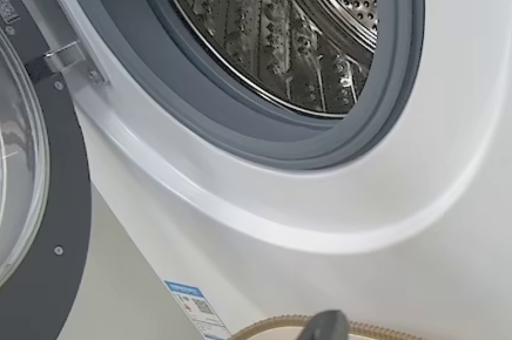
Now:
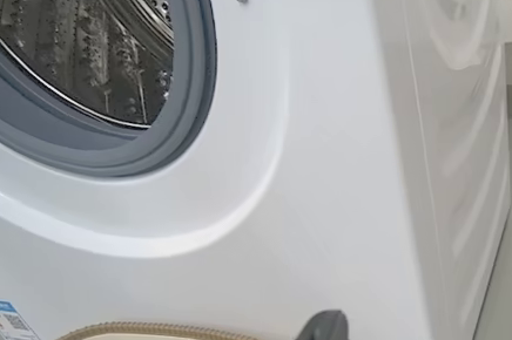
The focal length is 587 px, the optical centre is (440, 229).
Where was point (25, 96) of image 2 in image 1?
[219, 86]
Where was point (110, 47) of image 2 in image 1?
[291, 33]
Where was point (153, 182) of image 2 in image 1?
[346, 174]
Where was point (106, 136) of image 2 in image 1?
[296, 127]
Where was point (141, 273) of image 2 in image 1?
[327, 268]
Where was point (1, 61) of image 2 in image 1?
[197, 51]
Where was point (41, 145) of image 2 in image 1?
[235, 136]
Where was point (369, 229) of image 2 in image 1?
out of view
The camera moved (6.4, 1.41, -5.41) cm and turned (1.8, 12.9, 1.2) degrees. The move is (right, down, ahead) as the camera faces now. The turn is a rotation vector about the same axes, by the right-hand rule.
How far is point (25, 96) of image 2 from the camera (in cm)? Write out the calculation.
In image 1: (219, 86)
Lens distortion: too large to triangulate
Depth by eye ≈ 54.4 cm
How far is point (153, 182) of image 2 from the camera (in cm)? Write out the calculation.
In image 1: (346, 174)
Lens distortion: small
Without the rotation = (346, 174) rotated by (-1.8, -12.9, -1.2) degrees = (202, 193)
Parallax in x = 202 - 153 = 49 px
Pixels from centre = 202 - 440 = -238 px
Depth = (focal length × move right - pixels from centre × move ahead) / parallax = (587 × 6.4 - (-238) × (-5.41)) / 49 = (3756.8 - 1287.58) / 49 = 2469.22 / 49 = 50.4 cm
